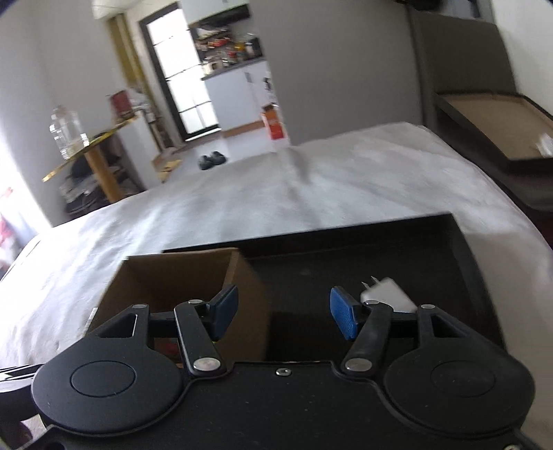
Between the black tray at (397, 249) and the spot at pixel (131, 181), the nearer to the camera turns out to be the black tray at (397, 249).
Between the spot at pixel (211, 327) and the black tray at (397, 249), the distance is 24.2 cm.
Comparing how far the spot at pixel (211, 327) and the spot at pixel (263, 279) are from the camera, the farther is the spot at pixel (263, 279).
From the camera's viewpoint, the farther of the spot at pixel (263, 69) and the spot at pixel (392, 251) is the spot at pixel (263, 69).
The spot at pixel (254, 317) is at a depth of 20.2 cm.
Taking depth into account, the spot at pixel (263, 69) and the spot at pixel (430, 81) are 203.8 cm apart.
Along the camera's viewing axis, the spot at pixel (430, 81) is 53.0 cm out.
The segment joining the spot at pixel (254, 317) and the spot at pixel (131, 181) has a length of 173.0 cm.
